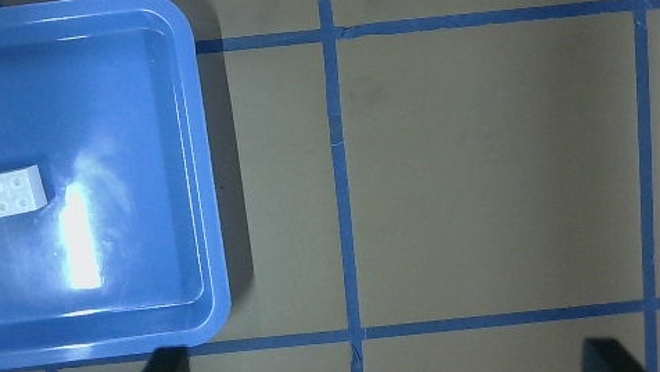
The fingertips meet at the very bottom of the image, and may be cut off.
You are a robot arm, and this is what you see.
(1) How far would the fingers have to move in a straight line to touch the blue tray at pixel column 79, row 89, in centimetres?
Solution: approximately 40.0 centimetres
